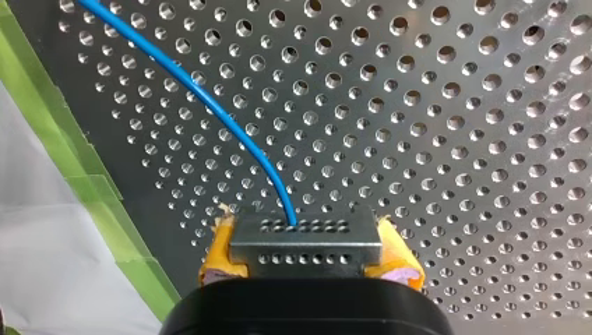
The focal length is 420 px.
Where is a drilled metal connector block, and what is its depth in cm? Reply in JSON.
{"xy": [326, 247], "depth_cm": 10.5}
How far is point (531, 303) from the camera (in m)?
0.305
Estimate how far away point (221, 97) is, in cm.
26.0
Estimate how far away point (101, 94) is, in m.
0.279
